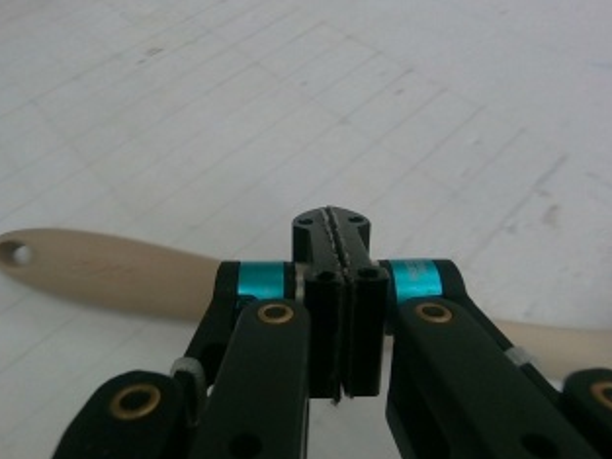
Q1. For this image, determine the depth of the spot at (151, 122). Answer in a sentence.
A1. Along the camera's viewing axis, the spot at (151, 122) is 189 mm out.

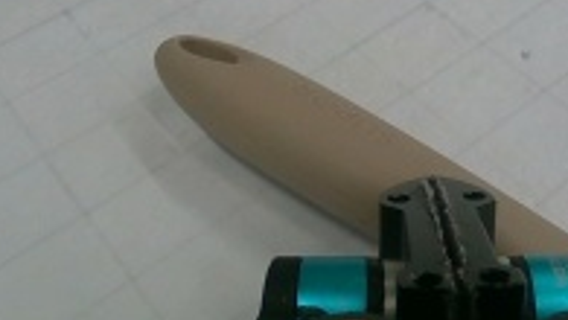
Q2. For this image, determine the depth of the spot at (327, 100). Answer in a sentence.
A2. Along the camera's viewing axis, the spot at (327, 100) is 121 mm out.

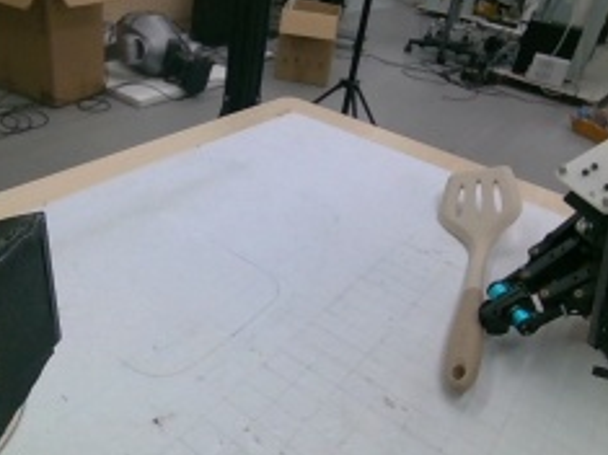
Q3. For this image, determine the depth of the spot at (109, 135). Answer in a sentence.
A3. Along the camera's viewing axis, the spot at (109, 135) is 2077 mm out.

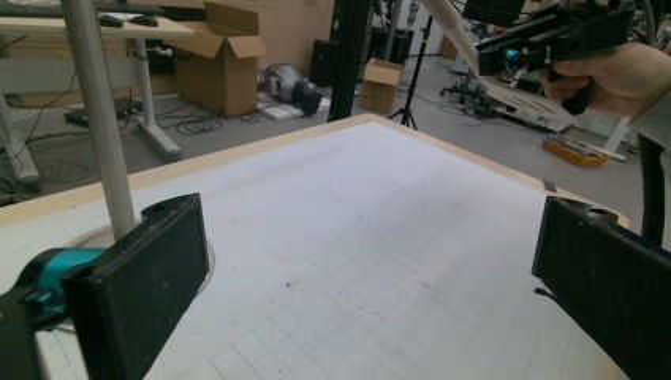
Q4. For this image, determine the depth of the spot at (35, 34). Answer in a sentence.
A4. Along the camera's viewing axis, the spot at (35, 34) is 1126 mm out.

